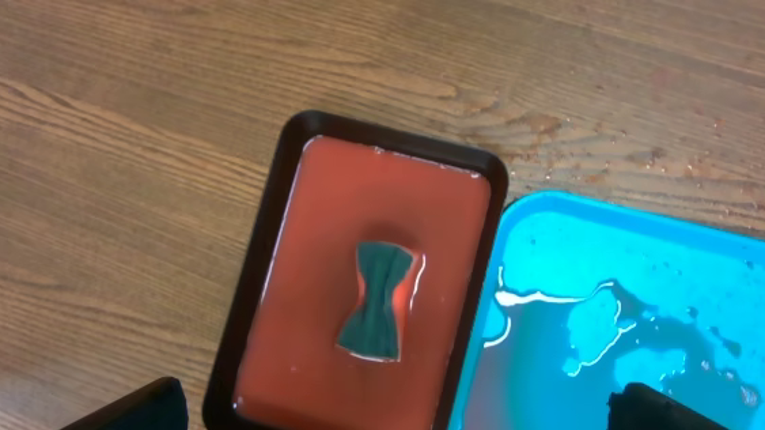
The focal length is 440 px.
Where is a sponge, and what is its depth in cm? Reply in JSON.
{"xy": [370, 335], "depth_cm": 34.7}
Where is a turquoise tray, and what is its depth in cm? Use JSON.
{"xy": [654, 300], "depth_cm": 36.3}
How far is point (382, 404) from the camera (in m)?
0.366
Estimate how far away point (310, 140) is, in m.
0.390
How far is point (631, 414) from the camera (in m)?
0.090
